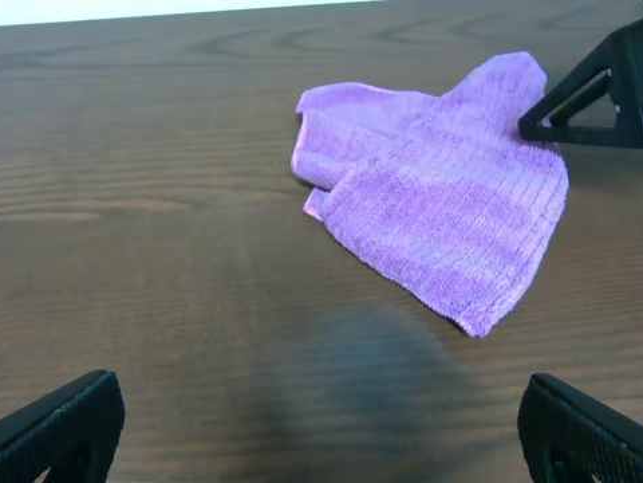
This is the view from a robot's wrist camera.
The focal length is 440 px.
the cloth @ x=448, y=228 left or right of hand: right
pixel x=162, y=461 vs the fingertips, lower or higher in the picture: lower
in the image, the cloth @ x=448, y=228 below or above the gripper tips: above
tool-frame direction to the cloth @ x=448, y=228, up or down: down
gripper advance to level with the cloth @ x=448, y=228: 19.2 cm
